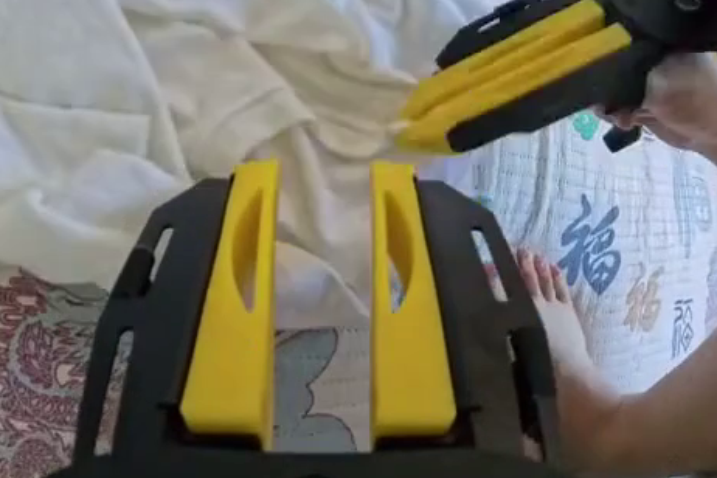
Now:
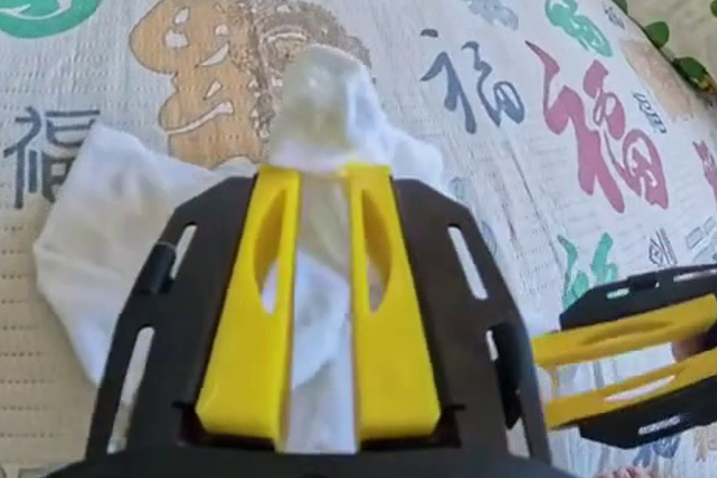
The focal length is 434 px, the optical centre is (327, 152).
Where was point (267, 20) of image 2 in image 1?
out of view
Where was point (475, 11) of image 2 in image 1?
out of view
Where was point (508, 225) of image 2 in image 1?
out of view
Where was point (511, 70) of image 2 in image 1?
out of view
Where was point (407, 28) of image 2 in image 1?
out of view
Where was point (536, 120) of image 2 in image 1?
out of view
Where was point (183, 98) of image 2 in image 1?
out of view
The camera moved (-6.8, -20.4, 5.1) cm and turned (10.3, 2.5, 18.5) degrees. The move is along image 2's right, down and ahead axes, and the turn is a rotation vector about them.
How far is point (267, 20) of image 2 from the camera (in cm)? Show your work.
In image 1: out of view, so can't triangulate
Estimated depth ≈ 38.3 cm
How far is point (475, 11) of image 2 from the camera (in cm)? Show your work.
In image 1: out of view, so can't triangulate
Estimated depth ≈ 50.6 cm
